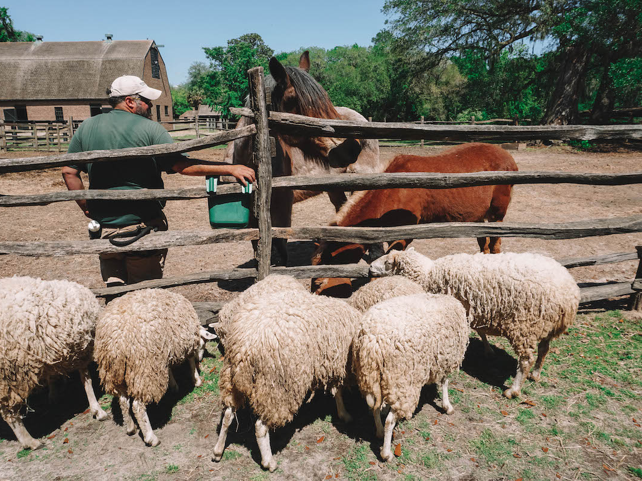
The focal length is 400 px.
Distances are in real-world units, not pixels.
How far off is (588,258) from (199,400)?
5379 millimetres

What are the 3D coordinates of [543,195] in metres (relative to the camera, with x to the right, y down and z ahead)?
(7.18, -1.47, 12.94)

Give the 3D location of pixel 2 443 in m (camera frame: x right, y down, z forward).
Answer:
(-2.75, 1.76, 3.38)

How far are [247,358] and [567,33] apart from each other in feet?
93.5

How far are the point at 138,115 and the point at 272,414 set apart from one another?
10.6ft

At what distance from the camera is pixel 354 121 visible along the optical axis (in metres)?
4.36

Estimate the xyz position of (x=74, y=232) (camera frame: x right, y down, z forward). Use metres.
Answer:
(-5.71, -0.19, 9.09)

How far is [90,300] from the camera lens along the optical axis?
3.73m

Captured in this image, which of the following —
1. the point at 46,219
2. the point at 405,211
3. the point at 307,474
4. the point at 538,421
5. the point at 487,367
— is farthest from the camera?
the point at 46,219

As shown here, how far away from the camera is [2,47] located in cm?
4136

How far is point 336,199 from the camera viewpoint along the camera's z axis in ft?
22.1

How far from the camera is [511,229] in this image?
496 centimetres

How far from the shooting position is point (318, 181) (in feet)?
14.7

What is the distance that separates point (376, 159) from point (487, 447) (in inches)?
197

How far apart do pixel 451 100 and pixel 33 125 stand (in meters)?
36.6

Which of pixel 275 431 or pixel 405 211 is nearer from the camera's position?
pixel 275 431

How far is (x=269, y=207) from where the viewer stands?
4335 millimetres

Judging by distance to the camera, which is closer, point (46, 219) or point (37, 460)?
point (37, 460)

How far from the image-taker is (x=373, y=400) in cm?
323

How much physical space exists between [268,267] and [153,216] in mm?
1405

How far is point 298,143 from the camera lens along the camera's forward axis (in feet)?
19.1

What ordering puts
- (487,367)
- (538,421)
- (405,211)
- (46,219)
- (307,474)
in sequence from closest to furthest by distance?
(307,474) → (538,421) → (487,367) → (405,211) → (46,219)

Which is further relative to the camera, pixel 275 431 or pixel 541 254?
pixel 541 254
